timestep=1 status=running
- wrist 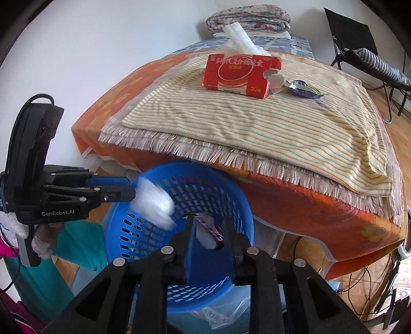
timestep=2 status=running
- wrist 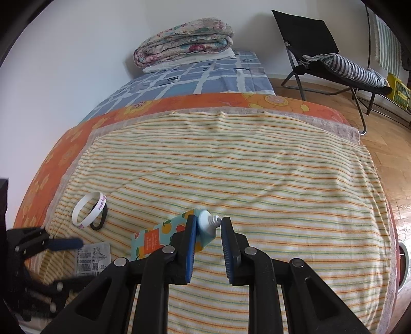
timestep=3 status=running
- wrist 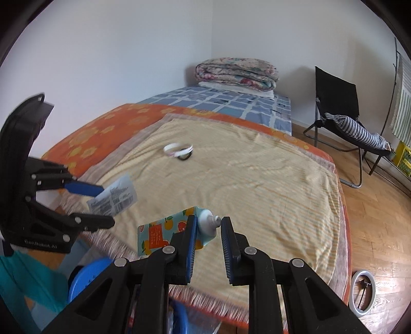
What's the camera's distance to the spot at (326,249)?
It's about 21.8 cm away.
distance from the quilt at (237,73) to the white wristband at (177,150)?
Roughly 112.9 cm.
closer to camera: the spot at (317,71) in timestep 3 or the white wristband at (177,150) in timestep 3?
That would be the white wristband at (177,150) in timestep 3.
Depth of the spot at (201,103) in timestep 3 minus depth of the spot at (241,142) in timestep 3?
About 40.1 cm further away.
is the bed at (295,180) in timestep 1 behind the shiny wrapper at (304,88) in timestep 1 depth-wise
no
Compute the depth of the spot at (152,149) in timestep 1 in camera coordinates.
Somewhere near 24.3 cm.
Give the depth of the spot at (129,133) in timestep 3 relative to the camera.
51.7 cm, roughly.
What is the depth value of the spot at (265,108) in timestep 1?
22.3 cm or so.
